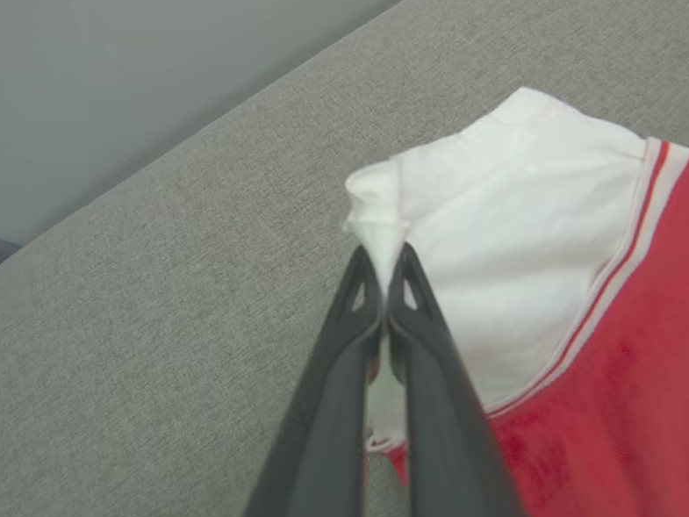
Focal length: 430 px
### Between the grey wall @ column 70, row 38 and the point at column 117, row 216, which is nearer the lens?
the point at column 117, row 216

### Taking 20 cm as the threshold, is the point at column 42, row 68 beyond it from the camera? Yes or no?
yes

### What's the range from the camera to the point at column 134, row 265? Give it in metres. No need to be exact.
approx. 0.24 m

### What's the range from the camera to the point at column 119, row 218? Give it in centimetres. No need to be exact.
approx. 26 cm

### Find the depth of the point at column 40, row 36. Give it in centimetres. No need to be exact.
approx. 35 cm

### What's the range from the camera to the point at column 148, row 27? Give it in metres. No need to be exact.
approx. 0.38 m

